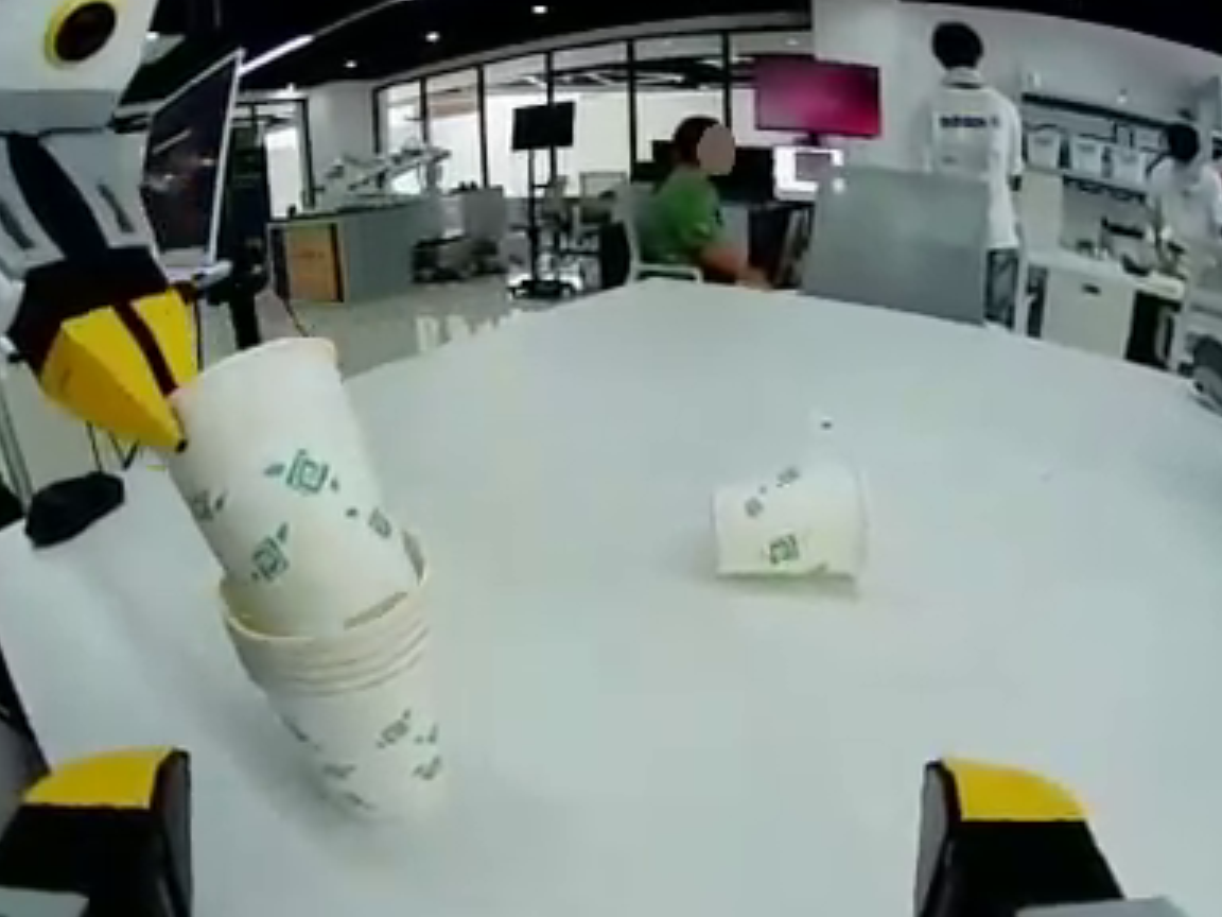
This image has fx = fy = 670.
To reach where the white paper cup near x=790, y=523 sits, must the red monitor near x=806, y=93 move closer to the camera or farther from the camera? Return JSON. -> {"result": "closer"}
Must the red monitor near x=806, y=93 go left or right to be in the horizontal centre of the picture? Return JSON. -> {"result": "left"}
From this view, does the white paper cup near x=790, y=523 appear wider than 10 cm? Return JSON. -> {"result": false}
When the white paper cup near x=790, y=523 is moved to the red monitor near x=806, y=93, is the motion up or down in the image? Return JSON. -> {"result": "up"}
